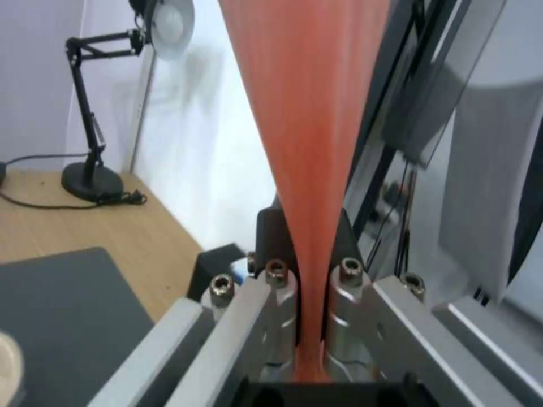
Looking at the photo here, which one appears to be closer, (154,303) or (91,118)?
(154,303)

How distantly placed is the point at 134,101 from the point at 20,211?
40.0 centimetres

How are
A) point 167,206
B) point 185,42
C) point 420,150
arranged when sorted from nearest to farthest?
1. point 420,150
2. point 185,42
3. point 167,206

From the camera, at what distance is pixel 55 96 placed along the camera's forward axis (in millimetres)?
1027

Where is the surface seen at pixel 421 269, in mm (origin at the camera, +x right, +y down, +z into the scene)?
(1238, 413, 2269)

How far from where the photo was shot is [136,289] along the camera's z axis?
556 millimetres

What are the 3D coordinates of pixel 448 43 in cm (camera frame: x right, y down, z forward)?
(25.7, -17.5, 39.6)

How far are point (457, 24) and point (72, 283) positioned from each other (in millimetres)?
708

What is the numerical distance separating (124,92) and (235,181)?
0.49m

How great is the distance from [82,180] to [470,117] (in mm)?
1574

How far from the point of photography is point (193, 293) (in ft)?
1.81

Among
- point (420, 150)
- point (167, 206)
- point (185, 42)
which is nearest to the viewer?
point (420, 150)

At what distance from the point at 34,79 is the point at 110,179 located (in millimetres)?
517

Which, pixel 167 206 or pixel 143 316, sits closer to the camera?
pixel 143 316

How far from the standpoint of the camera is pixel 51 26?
3.096 feet

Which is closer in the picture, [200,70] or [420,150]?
[420,150]

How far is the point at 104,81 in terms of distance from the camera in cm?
95.6

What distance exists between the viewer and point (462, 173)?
4.432 ft

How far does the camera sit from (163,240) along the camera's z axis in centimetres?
71.6

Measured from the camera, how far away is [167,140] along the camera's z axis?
83.5cm

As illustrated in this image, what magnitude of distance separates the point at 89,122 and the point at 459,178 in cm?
157.3

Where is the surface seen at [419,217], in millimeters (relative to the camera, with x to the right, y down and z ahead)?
(1220, 91, 2264)

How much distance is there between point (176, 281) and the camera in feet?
2.05
